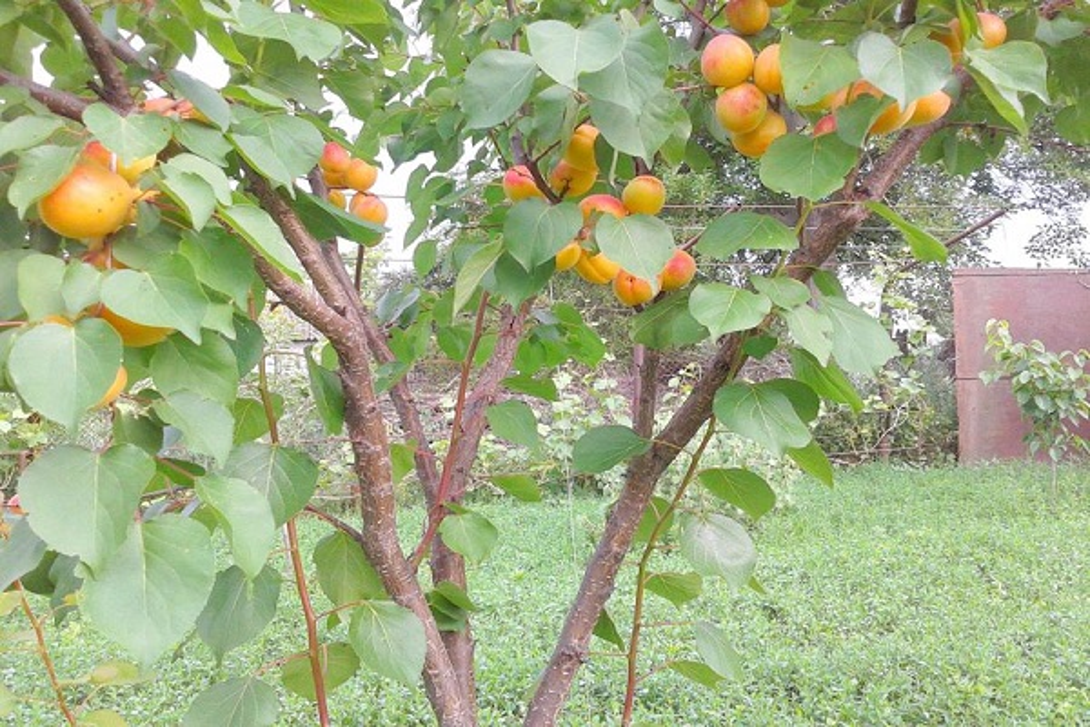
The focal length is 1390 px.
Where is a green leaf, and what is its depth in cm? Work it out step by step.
Pixel: (153, 586)
Edge pixels: (115, 640), (197, 522)
Span in pixels = √((197 - 115)² + (640 - 522)²) = 144 px
Physical span ≈ 7.2 cm
Distance = focal length · physical span / span in pixels = 1390 · 7.2 / 144 = 69.5 cm
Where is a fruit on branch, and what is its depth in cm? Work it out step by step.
Pixel: (88, 202)
Edge pixels: (40, 217), (135, 189)
Span in pixels = √((135 - 40)² + (217 - 189)²) = 99 px
Physical span ≈ 4.9 cm
Distance = focal length · physical span / span in pixels = 1390 · 4.9 / 99 = 68.8 cm
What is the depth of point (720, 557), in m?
1.039
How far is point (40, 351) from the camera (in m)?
0.649
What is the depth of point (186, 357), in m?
0.749
